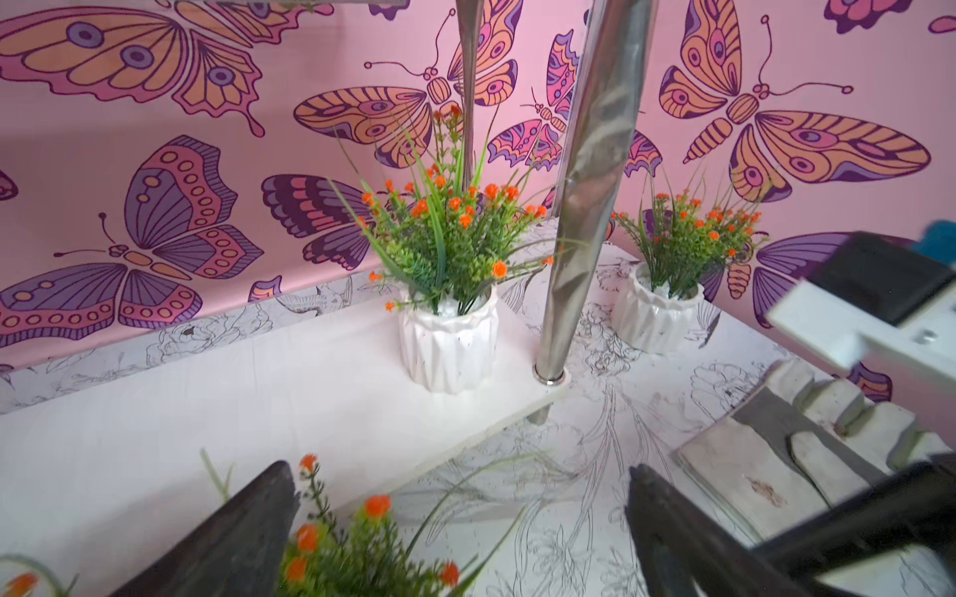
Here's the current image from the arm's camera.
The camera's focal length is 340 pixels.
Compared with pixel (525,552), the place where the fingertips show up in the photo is higher.
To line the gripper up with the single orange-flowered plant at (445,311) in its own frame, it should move 0.5 inches left and 1.8 inches down.
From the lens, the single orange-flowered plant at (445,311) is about 10.5 inches away.
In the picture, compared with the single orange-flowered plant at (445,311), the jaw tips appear lower.
